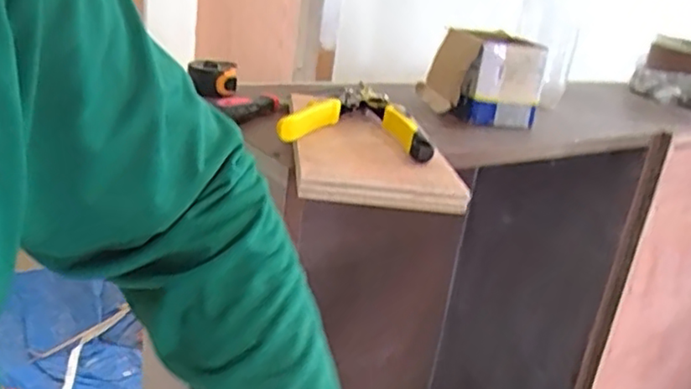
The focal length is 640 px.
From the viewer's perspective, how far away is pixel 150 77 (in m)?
0.340

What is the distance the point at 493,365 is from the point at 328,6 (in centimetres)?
78.3

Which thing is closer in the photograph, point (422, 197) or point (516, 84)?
point (422, 197)

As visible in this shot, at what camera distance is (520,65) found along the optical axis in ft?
2.669

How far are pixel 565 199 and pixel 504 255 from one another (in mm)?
186

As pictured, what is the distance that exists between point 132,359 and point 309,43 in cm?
112.6

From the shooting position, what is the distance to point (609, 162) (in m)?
0.952

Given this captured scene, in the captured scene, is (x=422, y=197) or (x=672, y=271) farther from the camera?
(x=672, y=271)

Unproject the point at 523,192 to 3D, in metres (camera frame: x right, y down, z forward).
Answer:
(0.306, -0.004, 1.098)

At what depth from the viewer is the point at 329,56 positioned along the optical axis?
129.2cm

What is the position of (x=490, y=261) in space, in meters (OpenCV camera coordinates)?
(0.274, 0.126, 1.211)

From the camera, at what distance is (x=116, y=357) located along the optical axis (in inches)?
74.64

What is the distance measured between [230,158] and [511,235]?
0.857m

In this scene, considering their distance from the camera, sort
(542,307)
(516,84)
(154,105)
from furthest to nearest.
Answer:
(542,307), (516,84), (154,105)

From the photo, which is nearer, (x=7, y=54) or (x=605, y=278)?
(x=7, y=54)

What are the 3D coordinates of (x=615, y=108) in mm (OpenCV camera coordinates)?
(447, -142, 1057)

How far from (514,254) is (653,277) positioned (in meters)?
0.236

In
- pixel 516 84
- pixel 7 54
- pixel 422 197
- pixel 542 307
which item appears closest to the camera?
pixel 7 54

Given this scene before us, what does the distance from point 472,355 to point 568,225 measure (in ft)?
1.237

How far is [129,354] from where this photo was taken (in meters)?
1.903

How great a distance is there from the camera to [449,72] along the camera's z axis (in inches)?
33.44

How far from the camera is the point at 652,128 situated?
946 mm

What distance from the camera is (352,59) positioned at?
1.395 metres
